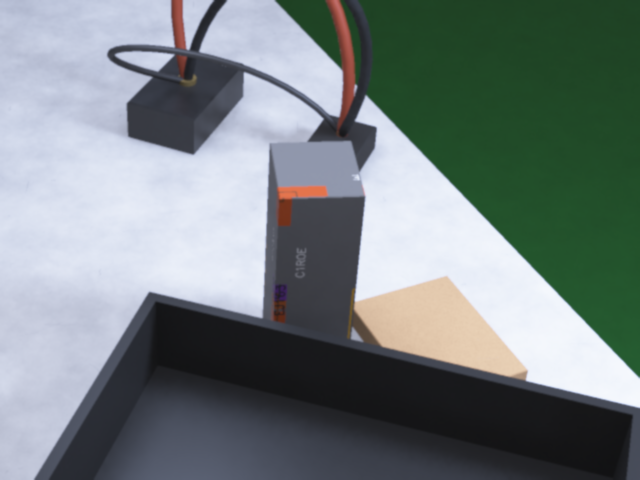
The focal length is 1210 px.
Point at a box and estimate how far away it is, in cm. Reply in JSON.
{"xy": [313, 235], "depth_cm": 92.5}
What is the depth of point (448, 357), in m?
1.016
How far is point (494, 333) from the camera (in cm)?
104.3
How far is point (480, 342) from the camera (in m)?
1.033
